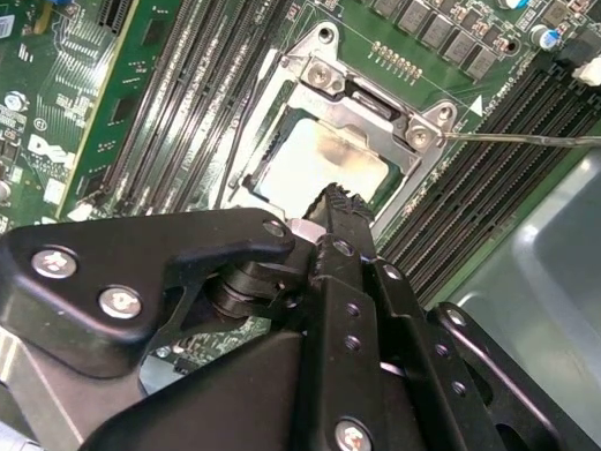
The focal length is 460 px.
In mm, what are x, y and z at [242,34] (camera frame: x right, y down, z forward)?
(-21, -69, 168)

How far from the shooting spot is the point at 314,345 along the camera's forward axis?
79 millimetres

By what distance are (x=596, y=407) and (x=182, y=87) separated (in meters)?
0.181

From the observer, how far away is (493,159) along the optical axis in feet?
0.626

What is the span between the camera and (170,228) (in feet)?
0.303

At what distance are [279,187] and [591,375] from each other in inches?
5.18

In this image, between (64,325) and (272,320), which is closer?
(64,325)

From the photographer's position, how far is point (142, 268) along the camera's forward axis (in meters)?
0.078

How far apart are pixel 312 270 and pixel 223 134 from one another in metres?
0.094

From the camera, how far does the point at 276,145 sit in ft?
0.607

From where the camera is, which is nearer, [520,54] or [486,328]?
[520,54]

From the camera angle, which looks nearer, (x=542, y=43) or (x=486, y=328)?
(x=542, y=43)

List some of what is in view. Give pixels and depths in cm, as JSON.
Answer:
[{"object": "thin metal lever rod", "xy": [527, 140], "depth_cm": 18.6}]

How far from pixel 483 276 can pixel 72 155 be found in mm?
193

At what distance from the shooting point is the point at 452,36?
6.60 inches

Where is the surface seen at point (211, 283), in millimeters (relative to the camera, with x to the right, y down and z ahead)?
(-21, 14, 108)

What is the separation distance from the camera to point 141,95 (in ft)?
0.569

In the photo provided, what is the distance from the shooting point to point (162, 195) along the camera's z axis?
0.200 metres
